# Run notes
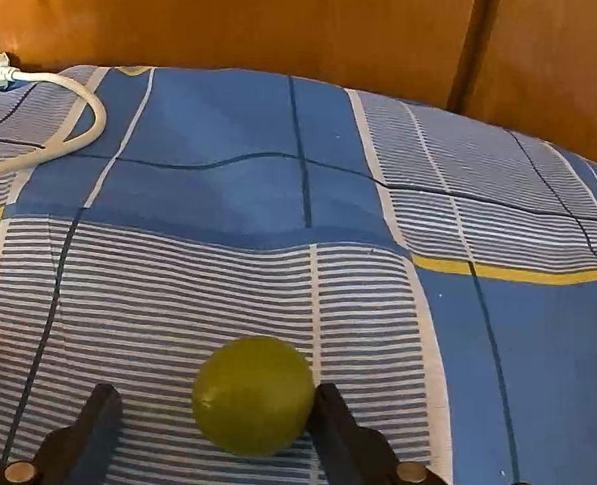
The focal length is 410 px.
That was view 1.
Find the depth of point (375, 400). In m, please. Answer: 0.120
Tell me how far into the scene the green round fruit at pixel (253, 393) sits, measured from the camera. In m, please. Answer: 0.099
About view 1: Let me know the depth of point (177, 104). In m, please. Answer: 0.224
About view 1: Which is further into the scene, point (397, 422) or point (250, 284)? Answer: point (250, 284)
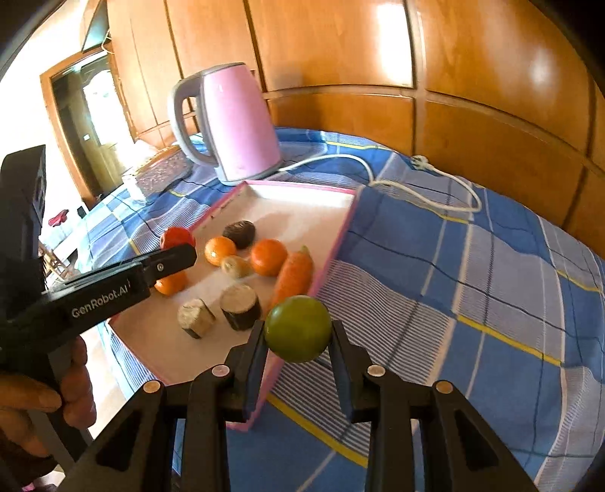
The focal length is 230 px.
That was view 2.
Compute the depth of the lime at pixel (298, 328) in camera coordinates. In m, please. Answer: 0.101
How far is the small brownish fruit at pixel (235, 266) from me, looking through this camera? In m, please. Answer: 0.235
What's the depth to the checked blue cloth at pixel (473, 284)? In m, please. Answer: 0.205
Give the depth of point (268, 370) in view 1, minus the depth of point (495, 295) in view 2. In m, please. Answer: -0.084
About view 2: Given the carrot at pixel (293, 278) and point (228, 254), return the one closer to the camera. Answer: carrot at pixel (293, 278)
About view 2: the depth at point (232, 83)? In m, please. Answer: 0.302
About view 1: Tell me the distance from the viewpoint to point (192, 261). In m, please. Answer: 0.148
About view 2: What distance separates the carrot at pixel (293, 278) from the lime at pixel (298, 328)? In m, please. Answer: 0.108
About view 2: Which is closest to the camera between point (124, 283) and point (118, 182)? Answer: point (124, 283)
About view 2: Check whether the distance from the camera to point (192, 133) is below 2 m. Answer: Yes
